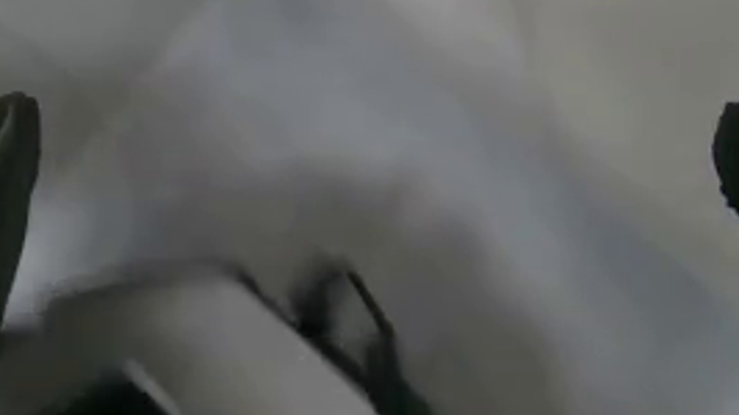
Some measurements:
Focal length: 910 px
Measured in 3D, the distance from the surface at (x=344, y=6) to the surface at (x=668, y=311) is 16.1 inches.
Depth comparison of the surface at (x=327, y=67) and the surface at (x=668, y=311): the farther is the surface at (x=327, y=67).
The depth of the surface at (x=601, y=308) is 29.8 inches.
When the surface at (x=613, y=297) and the surface at (x=344, y=6) are compared by distance to the camera, the closer is the surface at (x=613, y=297).
Looking through the camera, the surface at (x=363, y=128) is about 33.6 inches away.
The 3D distance between the surface at (x=327, y=67) and the surface at (x=114, y=186) comes to 10.1 inches.
